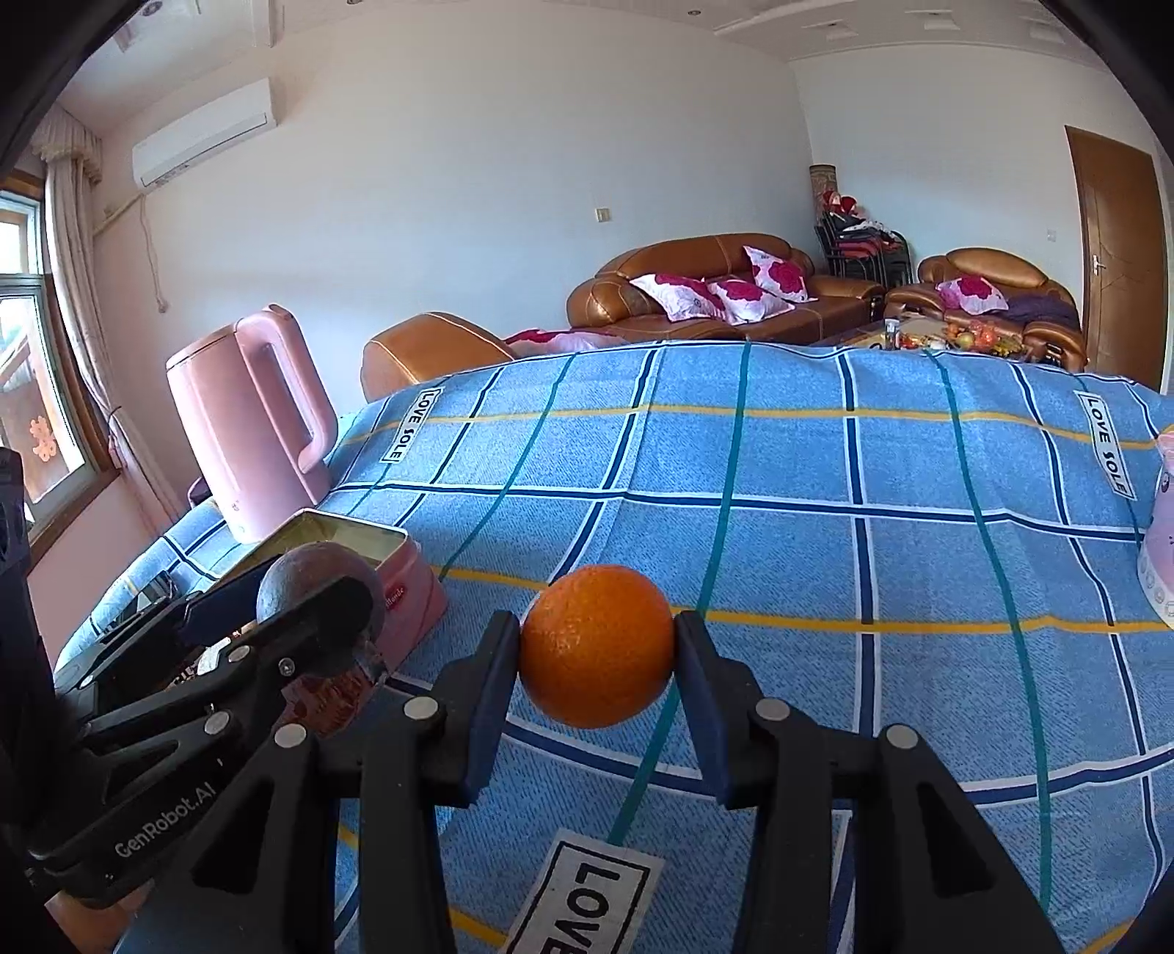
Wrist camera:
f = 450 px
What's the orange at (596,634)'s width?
I'd say 3.7 cm.
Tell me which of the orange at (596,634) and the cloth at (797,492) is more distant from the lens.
That would be the cloth.
